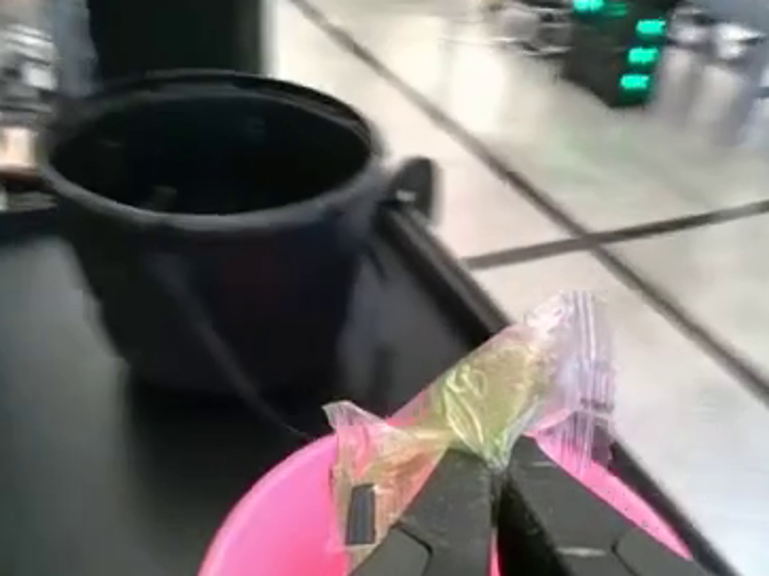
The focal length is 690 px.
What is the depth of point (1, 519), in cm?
32.4
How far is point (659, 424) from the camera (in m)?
1.65
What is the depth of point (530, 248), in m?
2.19
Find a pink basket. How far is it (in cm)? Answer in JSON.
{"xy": [274, 568], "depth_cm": 21.9}
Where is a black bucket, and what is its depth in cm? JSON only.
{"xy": [212, 168], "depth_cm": 43.5}
